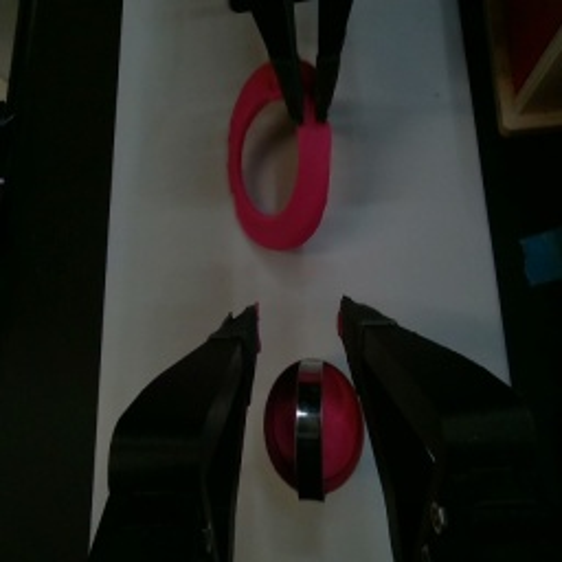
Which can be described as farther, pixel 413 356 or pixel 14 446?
pixel 14 446

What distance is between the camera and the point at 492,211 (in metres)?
0.217

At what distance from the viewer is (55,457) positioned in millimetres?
226

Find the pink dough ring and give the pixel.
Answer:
(321,187)

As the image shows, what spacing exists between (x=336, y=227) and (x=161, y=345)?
0.430 feet

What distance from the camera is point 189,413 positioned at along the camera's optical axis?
0.076 meters

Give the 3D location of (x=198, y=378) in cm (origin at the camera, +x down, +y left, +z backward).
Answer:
(1.9, 2.1, -8.9)

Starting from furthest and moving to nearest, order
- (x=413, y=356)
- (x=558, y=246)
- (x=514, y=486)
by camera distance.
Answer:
(x=558, y=246) > (x=413, y=356) > (x=514, y=486)

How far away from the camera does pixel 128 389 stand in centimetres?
22.7

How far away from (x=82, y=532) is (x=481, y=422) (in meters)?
0.241

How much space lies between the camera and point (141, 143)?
25.9cm

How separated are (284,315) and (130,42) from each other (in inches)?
8.35

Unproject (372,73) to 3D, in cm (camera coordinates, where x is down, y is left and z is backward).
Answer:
(-11.1, -6.7, -24.4)

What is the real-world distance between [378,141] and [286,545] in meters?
0.201

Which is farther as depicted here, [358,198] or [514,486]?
[358,198]

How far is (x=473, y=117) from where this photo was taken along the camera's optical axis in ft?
0.751

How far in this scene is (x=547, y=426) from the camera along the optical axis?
193 mm

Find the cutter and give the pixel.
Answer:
[308, 422]

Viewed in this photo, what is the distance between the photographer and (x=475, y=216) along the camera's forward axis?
217 millimetres
